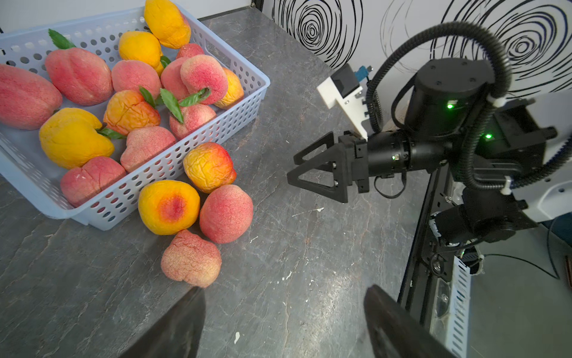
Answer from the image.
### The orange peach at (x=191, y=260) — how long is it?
6.5 cm

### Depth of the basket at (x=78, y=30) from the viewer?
30.3 cm

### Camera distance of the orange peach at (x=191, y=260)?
22.5 cm

